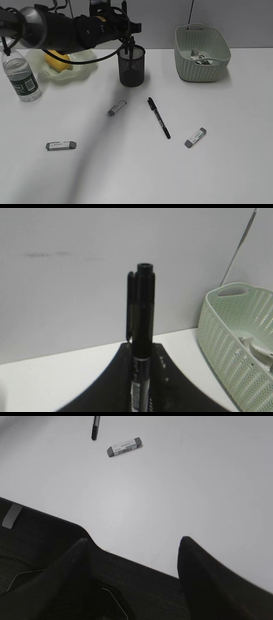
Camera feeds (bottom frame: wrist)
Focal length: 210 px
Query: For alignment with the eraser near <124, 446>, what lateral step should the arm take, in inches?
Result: 0.6 inches left.
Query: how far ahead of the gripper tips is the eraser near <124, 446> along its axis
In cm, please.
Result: 29.0 centimetres.
